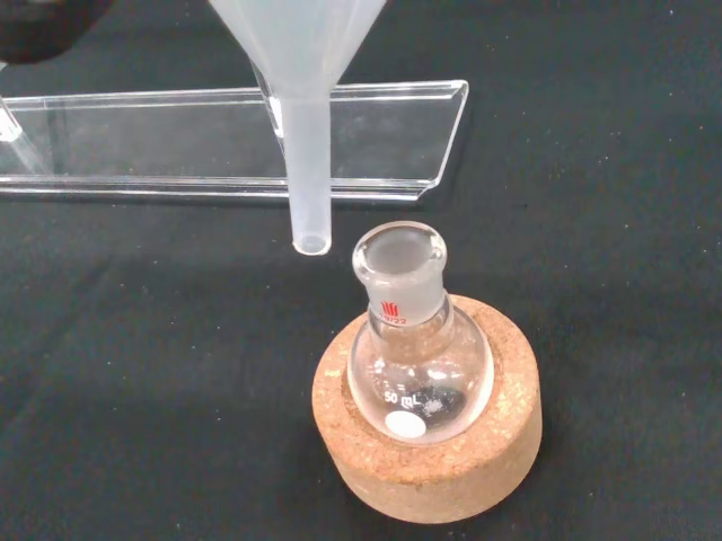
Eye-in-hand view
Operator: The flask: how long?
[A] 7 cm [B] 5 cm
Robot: [A]
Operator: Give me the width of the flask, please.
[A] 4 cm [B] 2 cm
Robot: [A]
